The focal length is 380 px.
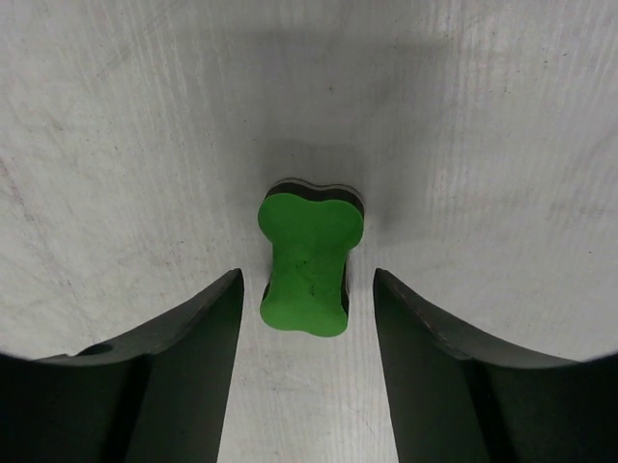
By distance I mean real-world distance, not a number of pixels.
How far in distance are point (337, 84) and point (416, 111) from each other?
0.099 feet

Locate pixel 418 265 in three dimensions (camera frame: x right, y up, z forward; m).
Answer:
(0.050, -0.013, 0.172)

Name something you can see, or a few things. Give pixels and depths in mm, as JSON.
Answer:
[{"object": "table", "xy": [483, 193], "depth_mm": 149}, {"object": "eraser", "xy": [308, 279], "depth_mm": 154}]

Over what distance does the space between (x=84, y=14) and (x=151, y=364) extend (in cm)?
13.2

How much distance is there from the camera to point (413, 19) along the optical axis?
12.0cm

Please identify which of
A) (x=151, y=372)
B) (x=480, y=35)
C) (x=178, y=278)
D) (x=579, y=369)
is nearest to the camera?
(x=579, y=369)

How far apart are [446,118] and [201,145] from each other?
0.313 ft

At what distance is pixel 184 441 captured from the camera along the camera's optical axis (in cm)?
8.3

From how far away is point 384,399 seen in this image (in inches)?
9.02

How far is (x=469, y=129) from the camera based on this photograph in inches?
5.38

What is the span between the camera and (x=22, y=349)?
0.818ft

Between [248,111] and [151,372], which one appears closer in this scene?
[151,372]

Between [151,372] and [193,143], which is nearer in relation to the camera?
[151,372]

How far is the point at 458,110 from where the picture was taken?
134 mm

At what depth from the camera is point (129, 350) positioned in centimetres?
7.2

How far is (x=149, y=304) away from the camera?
0.686 feet

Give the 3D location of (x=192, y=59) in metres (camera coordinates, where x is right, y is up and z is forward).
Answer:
(-0.042, 0.064, 0.135)

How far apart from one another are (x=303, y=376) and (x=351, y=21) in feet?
0.615
